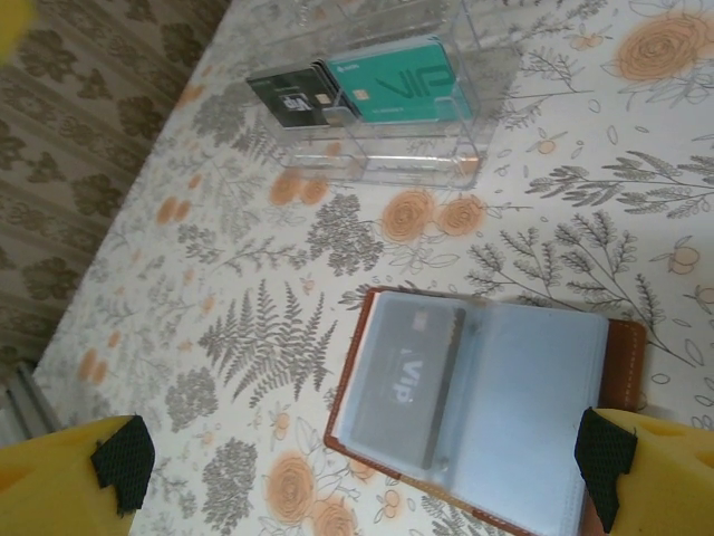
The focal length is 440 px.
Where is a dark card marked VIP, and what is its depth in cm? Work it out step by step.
Position in the image: (413, 385)
Edge pixels: (389, 453), (423, 307)
Span in pixels = sqrt((423 - 389)^2 + (453 - 307)^2) = 150 px
Real span ≈ 8.2 cm
Depth = focal length * real span / span in pixels = 440 * 8.2 / 150 = 24.1 cm
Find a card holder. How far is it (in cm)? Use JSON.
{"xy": [625, 357], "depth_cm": 18.9}
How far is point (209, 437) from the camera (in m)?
0.336
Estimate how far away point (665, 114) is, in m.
0.226
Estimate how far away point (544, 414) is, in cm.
19.0
